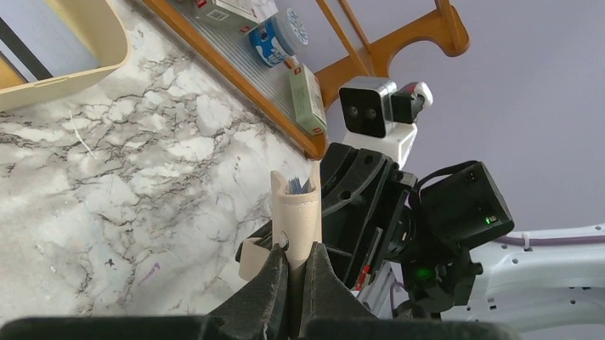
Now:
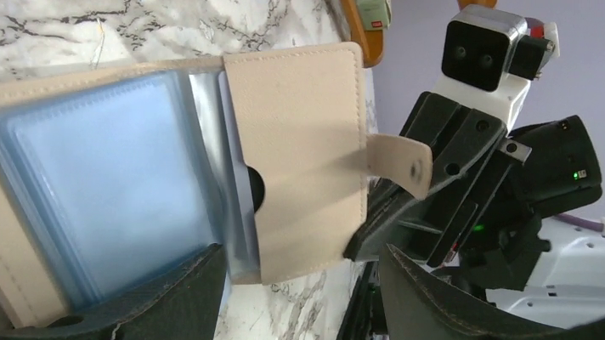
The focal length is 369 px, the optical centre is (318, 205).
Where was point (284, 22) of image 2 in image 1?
[228, 149]
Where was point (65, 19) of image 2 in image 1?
[96, 176]
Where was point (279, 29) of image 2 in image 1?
[225, 153]
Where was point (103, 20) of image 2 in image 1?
[112, 173]
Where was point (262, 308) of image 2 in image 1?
hidden
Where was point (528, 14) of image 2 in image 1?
[442, 92]
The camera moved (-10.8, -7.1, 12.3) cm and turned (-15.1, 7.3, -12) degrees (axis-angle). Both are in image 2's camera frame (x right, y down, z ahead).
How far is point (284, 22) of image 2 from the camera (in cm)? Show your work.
Same point in image 1: (228, 149)
Lens distortion: small
Without the rotation = (228, 149) rotated by (15.1, -7.3, 12) degrees = (193, 13)
Parallax in x = 193 - 284 = -91 px
Pixels from centre = 193 - 318 = -125 px
Depth = (focal length × move right - pixels from centre × move ahead) / parallax = (369 × (-10.8) - (-125) × 12.3) / (-91) = (-3985.2 - (-1537.5)) / (-91) = -2447.7 / (-91) = 26.9 cm
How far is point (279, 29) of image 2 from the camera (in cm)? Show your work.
Same point in image 1: (225, 153)
Lens distortion: small
Without the rotation = (225, 153) rotated by (15.1, -7.3, 12) degrees = (188, 17)
Parallax in x = 188 - 279 = -91 px
Pixels from centre = 188 - 318 = -130 px
Depth = (focal length × move right - pixels from centre × move ahead) / parallax = (369 × (-10.8) - (-130) × 12.3) / (-91) = (-3985.2 - (-1599)) / (-91) = -2386.2 / (-91) = 26.2 cm
